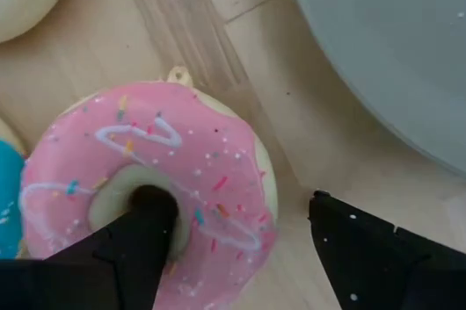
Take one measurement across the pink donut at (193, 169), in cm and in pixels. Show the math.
True size ≈ 8.0 cm
Edges: (43, 135), (276, 234)
Apparent size = √((276 - 43)² + (234 - 135)²) = 253 px
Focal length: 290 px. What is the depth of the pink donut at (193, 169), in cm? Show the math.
Distance from the camera = focal length × true size / apparent size = 290 × 8.0 / 253 = 9.2 cm
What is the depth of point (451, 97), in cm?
10.1
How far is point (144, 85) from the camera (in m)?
0.09
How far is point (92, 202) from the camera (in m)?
0.09
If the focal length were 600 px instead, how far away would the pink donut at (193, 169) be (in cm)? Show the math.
Distance from the camera = focal length × true size / apparent size = 600 × 8.0 / 253 = 19.0 cm
